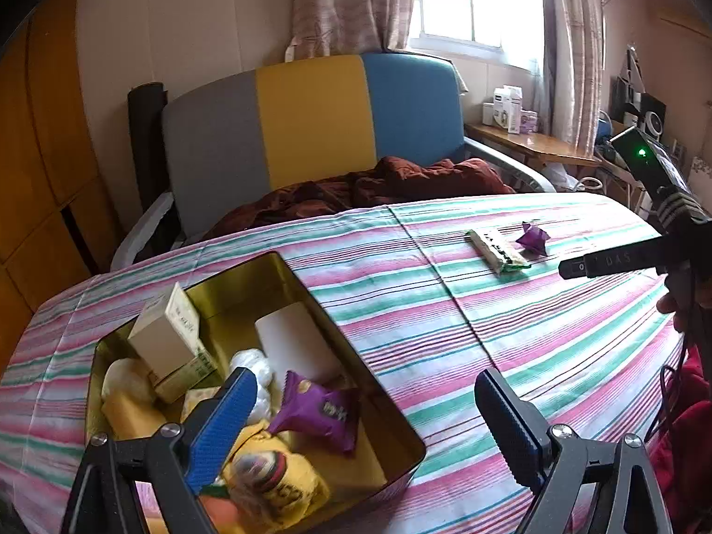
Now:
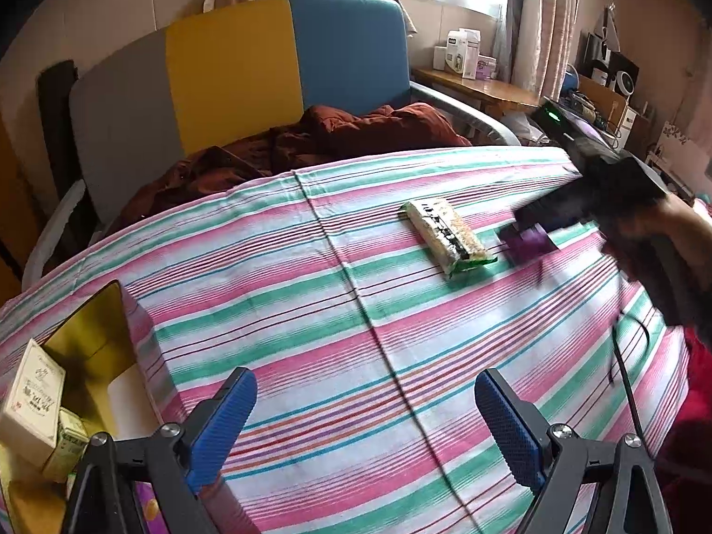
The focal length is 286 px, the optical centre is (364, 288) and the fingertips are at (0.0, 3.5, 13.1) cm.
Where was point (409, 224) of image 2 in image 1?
[472, 244]
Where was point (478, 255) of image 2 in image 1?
[518, 262]
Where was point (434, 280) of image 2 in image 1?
[490, 277]
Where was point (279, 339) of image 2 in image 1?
[393, 300]
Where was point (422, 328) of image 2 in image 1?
[483, 301]
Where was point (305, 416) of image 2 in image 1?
[414, 341]
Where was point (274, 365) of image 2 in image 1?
[392, 313]
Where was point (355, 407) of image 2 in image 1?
[445, 337]
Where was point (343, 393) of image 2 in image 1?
[437, 329]
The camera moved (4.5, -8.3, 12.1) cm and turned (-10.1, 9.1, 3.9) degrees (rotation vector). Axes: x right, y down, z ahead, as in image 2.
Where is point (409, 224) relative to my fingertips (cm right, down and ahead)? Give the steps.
Match in image 1: (472, 244)
Lens distortion: too large to triangulate
Depth by eye ≈ 29.6 cm
Right of the camera ≈ 4.8 cm
Down from the camera ≈ -6.8 cm
From the fingertips = (right, down, depth) - fingertips = (4.8, -6.8, 29.6) - (0.0, 3.5, 13.1) = (4.8, -10.3, 16.5) cm
Would the fingertips close on that exact spot? no
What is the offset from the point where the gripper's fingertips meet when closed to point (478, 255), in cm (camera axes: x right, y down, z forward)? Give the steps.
Match in image 1: (518, 262)
Lens distortion: too large to triangulate
Depth by eye ≈ 25.1 cm
Right of the camera ≈ 10.7 cm
Down from the camera ≈ -3.0 cm
From the fingertips = (right, down, depth) - fingertips = (10.7, -3.0, 25.1) - (0.0, 3.5, 13.1) = (10.7, -6.5, 12.0) cm
Would the fingertips close on that exact spot? no
